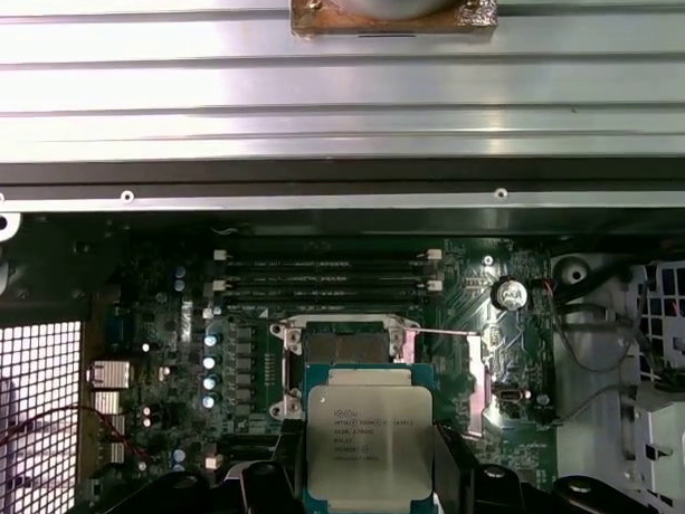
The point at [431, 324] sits 0.305 meters from the camera.
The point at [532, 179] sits 0.161 meters from the camera.
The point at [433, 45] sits 0.344 meters from the camera.
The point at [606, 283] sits 0.324 meters from the camera.
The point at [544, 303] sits 0.306 meters from the camera.
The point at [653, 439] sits 0.218 meters from the camera.
